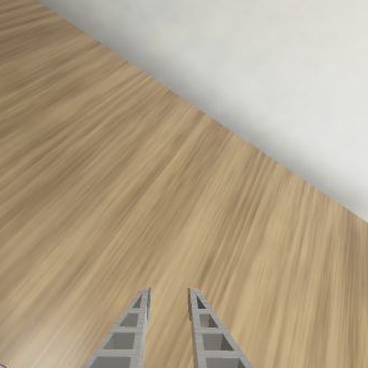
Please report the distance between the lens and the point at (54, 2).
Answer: Around 54 centimetres
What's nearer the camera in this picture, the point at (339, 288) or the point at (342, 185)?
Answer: The point at (339, 288)
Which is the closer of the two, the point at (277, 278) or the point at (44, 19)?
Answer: The point at (277, 278)
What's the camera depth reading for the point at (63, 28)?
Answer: Around 35 centimetres
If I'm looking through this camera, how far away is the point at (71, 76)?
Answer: Around 31 centimetres
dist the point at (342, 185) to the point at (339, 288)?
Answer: Around 30 centimetres
